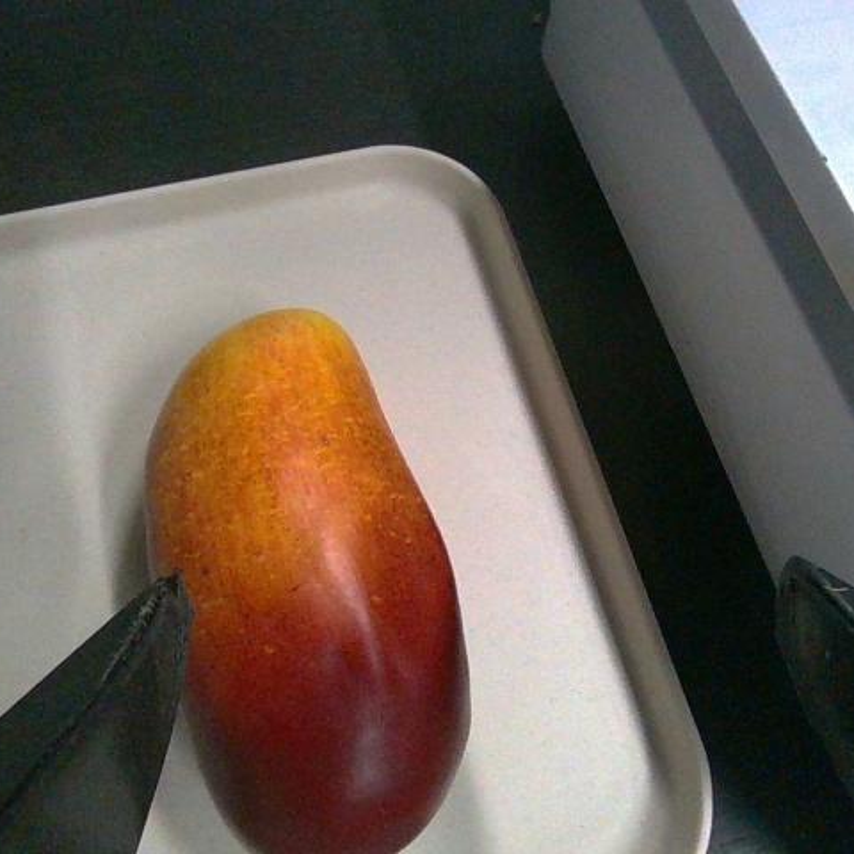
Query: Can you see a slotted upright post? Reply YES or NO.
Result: NO
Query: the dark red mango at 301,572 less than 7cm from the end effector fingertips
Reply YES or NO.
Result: YES
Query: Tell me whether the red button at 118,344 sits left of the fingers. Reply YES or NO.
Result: I don't see the red button anywhere in the frame.
